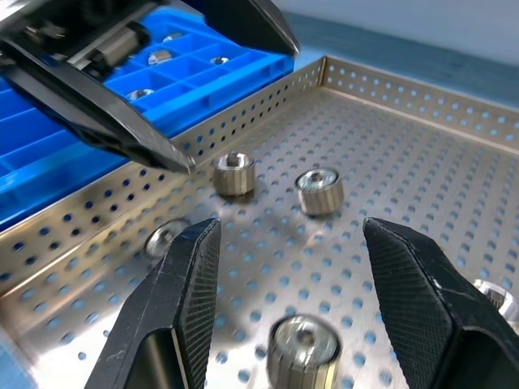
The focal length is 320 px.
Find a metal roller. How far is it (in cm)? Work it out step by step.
Location: (303, 344)
Opposite edges: (268, 352), (340, 352)
Size in the image = 340 - 268 = 72 px
Actual size ≈ 3.4 cm
Depth = focal length * actual size / size in the image = 320 * 3.4 / 72 = 15.1 cm
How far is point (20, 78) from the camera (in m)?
0.114
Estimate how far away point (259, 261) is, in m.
0.220
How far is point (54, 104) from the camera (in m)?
0.115
